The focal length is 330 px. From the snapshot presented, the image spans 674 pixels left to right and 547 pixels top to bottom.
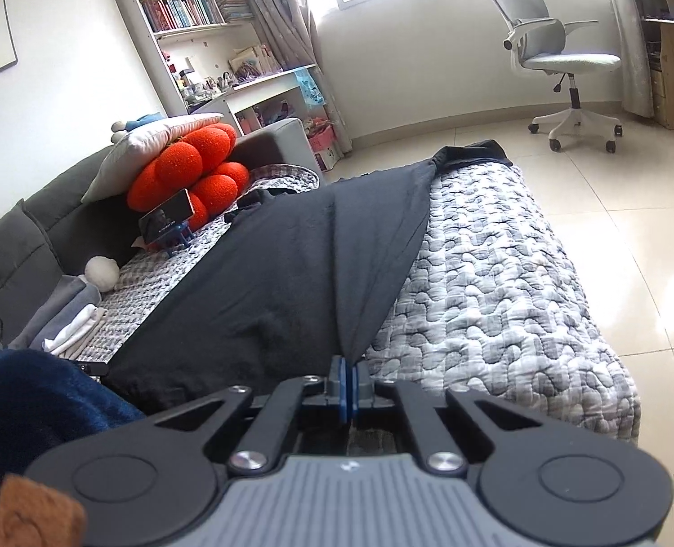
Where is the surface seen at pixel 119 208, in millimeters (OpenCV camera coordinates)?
(-720, -221, 922)

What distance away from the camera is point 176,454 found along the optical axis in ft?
0.179

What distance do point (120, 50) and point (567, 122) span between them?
2.297m

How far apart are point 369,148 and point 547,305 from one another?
7.453 ft

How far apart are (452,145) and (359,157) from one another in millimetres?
664

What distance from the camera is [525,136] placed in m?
1.561

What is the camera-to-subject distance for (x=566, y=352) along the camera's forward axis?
0.641 ft

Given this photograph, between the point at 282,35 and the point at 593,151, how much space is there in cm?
203.3

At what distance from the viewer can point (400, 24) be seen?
1722 mm

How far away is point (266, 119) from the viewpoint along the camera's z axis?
200.3 centimetres

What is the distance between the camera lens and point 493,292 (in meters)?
0.264

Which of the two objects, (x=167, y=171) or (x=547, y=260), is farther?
(x=167, y=171)

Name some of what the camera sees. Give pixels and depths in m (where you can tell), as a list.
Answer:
- cloth (300, 264)
- orange cushion (188, 174): 0.782 m

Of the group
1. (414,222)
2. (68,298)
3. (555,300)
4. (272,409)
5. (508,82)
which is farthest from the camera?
(508,82)

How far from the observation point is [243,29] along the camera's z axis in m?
1.864

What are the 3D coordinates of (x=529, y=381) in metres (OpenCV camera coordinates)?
(0.129, 0.072, 0.189)

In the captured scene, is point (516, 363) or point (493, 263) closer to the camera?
point (516, 363)

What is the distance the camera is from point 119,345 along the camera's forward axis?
0.499 metres
